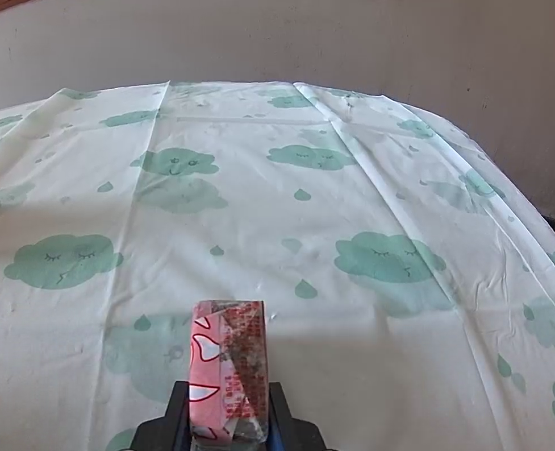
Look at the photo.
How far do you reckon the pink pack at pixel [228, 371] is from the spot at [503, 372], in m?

0.146m.

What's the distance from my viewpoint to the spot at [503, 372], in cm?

14.3cm.

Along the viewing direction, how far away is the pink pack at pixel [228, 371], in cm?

9.6cm.

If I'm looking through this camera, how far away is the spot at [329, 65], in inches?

41.3in.

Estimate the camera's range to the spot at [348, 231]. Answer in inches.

8.3in.

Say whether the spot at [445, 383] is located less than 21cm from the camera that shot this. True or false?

True.

